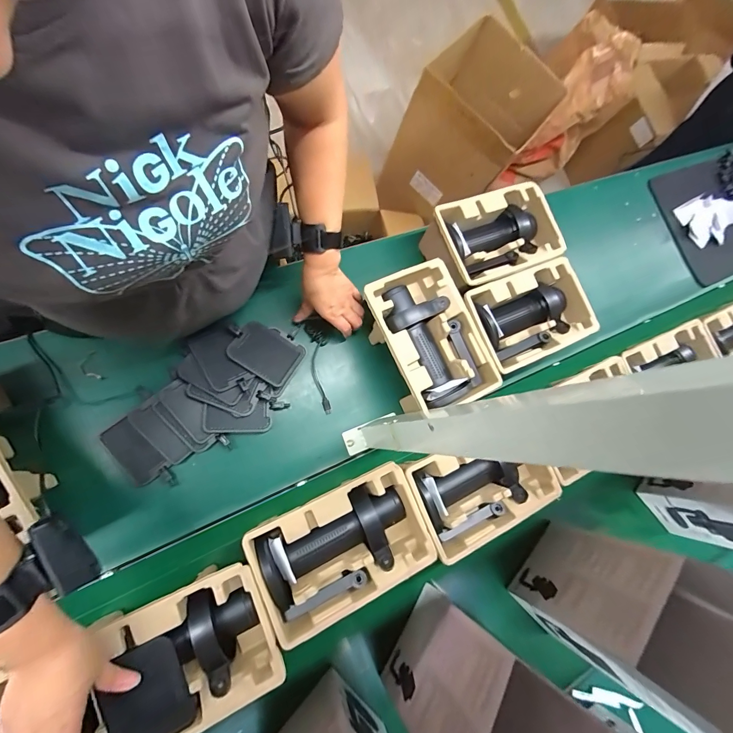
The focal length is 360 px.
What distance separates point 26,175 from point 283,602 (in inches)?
19.21

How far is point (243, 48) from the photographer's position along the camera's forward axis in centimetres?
21.8

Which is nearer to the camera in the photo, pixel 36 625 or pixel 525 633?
pixel 36 625

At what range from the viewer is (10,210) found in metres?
0.201

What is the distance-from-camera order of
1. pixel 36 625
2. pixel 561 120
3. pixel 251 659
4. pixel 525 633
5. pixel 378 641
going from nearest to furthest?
pixel 36 625 < pixel 251 659 < pixel 378 641 < pixel 525 633 < pixel 561 120

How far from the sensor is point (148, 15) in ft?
0.579

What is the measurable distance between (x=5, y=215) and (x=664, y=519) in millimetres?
1006

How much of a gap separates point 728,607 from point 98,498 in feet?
2.801

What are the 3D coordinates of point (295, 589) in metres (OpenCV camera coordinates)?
(-0.093, 0.291, 0.462)

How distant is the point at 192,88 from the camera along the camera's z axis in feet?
0.691

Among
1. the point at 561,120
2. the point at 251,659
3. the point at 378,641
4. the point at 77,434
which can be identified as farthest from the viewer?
the point at 561,120

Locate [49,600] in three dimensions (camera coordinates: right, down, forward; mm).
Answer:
(-289, 213, 321)

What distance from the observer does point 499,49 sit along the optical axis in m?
1.169

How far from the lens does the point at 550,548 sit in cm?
61.2

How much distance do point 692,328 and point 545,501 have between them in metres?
0.489

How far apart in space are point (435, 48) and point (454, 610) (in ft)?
7.647

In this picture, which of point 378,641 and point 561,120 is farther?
point 561,120

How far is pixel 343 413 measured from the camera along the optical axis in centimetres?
60.2

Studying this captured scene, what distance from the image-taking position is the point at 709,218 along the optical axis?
892 mm

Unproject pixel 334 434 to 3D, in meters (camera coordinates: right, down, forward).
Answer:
(-0.054, 0.114, 0.590)

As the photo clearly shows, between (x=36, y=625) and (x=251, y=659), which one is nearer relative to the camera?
(x=36, y=625)

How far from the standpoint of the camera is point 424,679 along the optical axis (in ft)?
1.521

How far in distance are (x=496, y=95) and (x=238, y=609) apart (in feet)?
5.062
